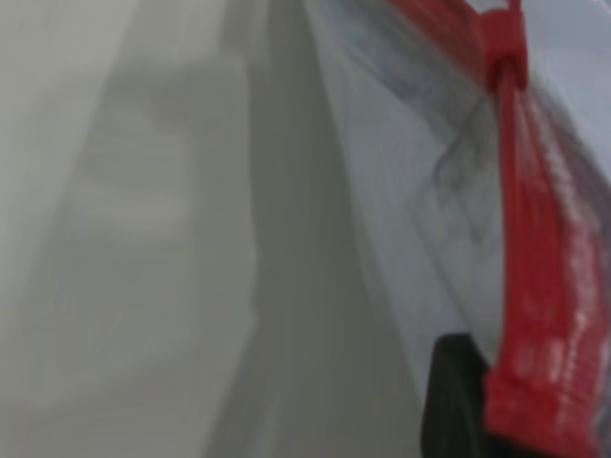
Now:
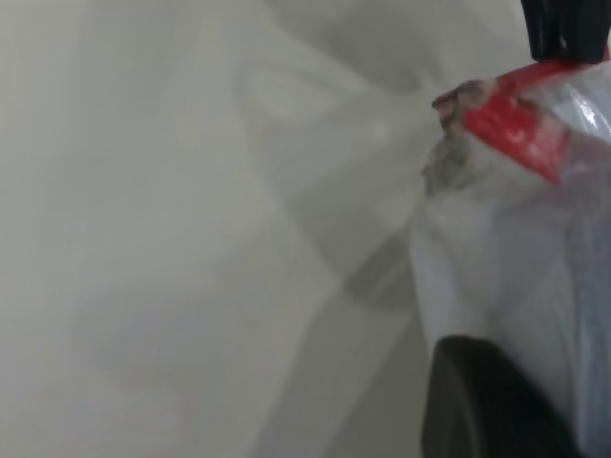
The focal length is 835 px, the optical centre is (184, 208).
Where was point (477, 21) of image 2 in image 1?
out of view
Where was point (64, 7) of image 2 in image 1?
out of view
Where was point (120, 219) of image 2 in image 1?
out of view
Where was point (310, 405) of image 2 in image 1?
[274, 259]
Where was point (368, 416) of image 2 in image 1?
[353, 280]
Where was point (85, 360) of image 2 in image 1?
out of view
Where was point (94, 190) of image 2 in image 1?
out of view
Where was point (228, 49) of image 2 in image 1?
out of view
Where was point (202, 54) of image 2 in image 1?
out of view
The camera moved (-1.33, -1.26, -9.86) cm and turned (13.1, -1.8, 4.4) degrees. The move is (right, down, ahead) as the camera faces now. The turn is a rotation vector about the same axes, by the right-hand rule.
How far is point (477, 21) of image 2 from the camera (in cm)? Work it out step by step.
In image 1: out of view, so can't triangulate
Depth: about 44.6 cm
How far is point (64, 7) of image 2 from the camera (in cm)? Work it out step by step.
In image 1: out of view, so can't triangulate
Depth: about 43.7 cm
